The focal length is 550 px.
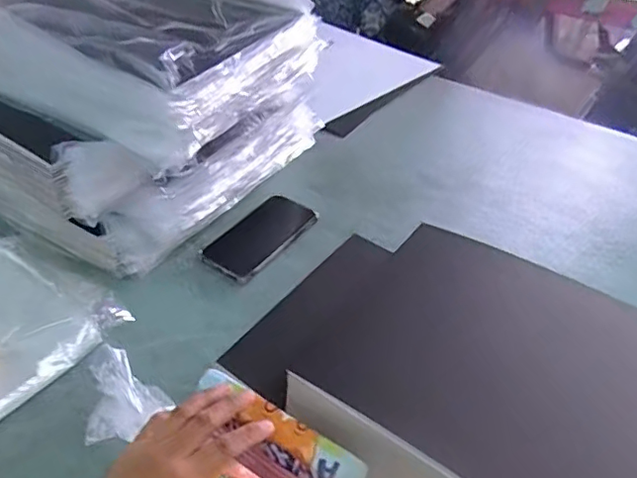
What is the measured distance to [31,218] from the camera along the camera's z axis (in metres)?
0.691

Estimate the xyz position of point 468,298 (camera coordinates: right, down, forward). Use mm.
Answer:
(142, 57, 549)

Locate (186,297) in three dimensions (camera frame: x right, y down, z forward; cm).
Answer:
(-16.4, 7.2, 67.1)

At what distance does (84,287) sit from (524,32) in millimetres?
1859

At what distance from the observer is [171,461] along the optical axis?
380 millimetres

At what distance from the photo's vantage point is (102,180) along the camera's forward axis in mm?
588

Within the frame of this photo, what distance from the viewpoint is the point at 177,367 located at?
61.5 cm

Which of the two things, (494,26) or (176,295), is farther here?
(494,26)

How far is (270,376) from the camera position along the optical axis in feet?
1.777

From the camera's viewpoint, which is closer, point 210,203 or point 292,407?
point 292,407

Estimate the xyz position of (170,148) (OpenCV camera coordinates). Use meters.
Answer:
(-0.162, -0.098, 0.591)

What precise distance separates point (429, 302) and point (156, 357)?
30.6cm

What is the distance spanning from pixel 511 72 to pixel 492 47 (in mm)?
158

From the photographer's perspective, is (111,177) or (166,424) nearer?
(166,424)

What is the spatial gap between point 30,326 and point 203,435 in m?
0.298

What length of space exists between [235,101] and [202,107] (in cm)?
5.9

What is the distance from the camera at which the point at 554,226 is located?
856mm

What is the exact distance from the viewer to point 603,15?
1.983 m

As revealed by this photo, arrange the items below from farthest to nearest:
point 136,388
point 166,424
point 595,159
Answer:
point 595,159 > point 136,388 > point 166,424

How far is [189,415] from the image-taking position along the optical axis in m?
0.407

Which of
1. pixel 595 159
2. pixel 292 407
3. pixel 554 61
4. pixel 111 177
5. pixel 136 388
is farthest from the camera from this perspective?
pixel 554 61

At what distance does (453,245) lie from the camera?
567mm

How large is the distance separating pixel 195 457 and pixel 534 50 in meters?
2.065
